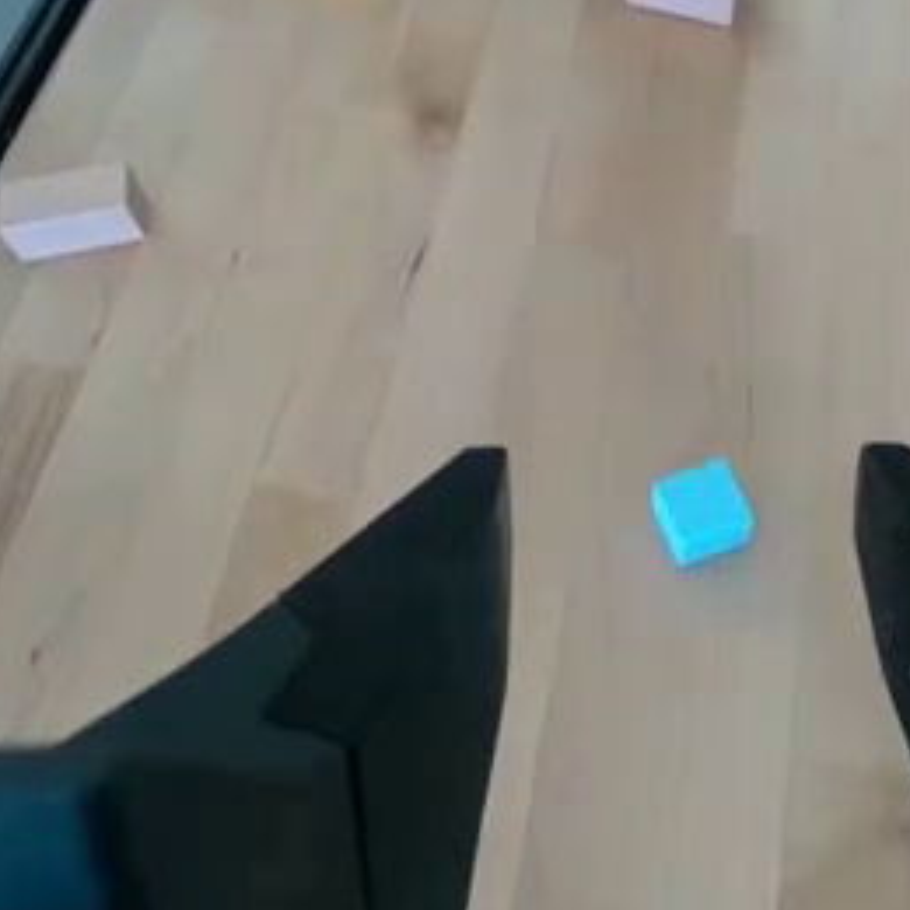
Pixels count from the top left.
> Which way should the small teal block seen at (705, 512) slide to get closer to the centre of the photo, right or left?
Left
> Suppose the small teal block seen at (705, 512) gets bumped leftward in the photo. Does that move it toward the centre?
Yes
